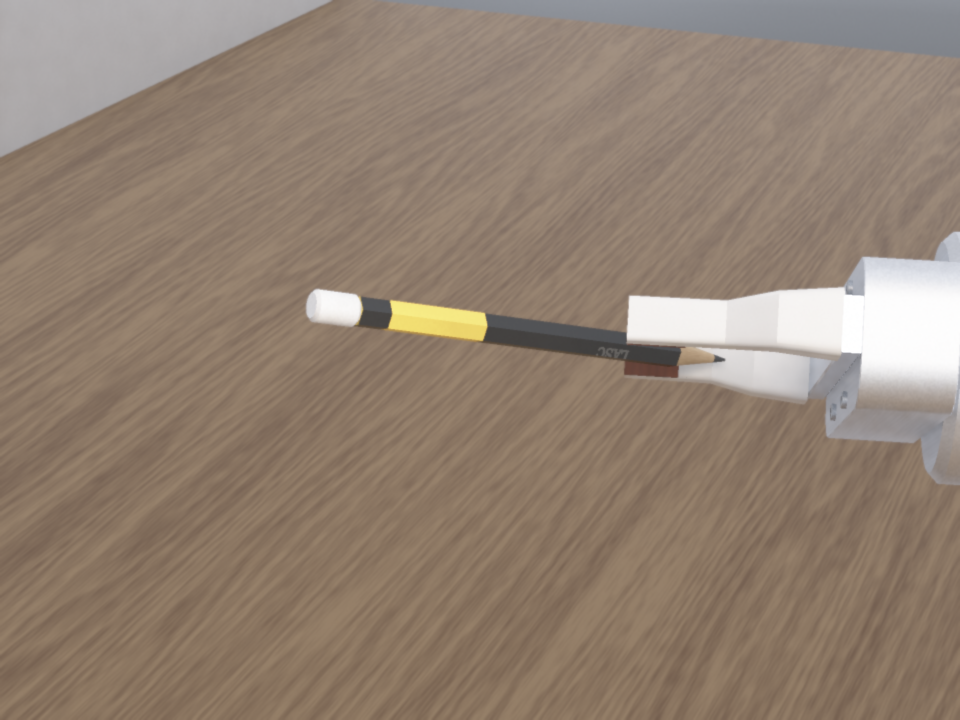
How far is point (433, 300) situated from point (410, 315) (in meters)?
3.006

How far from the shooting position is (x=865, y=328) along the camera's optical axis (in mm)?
704

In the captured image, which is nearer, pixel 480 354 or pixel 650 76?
pixel 480 354

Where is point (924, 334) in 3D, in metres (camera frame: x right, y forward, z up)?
(0.118, 0.703, 0.007)

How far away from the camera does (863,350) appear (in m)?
0.703

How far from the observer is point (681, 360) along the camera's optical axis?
78.5 cm

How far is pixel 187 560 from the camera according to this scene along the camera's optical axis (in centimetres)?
293.8

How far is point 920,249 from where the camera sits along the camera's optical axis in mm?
3992

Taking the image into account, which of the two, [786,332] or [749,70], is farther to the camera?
[749,70]

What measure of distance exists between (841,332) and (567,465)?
251.3cm

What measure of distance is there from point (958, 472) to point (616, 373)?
2752 millimetres

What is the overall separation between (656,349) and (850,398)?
7.3cm

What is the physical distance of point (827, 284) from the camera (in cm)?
383.6

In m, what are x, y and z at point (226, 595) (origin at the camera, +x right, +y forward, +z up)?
(-0.273, 2.857, -0.254)

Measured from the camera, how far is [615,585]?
289.5cm

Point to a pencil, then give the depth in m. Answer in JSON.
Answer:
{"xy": [492, 329], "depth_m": 0.755}

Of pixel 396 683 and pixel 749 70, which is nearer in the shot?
pixel 396 683

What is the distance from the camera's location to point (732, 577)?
9.574 ft
